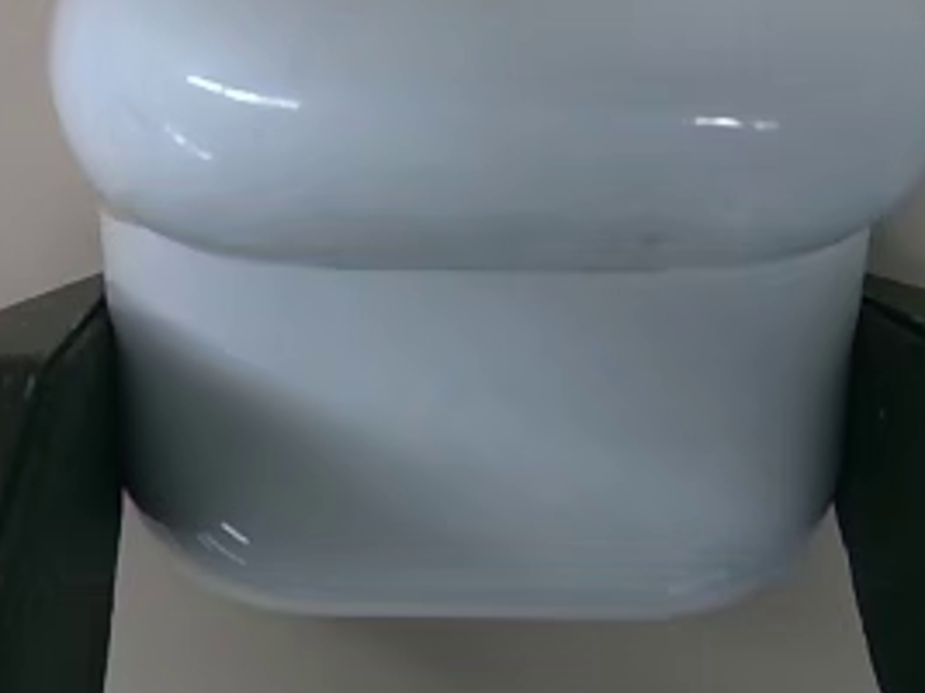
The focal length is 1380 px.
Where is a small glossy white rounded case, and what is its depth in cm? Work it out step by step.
Pixel: (504, 261)
Opposite edges: (106, 256), (868, 251)
Apparent size = sqrt((868 - 106)**2 + (256 - 251)**2) = 762 px
True size ~ 4.7 cm
Distance = focal length * true size / apparent size = 1380 * 4.7 / 762 = 8.5 cm
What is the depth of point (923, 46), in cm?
7.5
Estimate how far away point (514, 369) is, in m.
0.08
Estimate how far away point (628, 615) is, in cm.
9.0
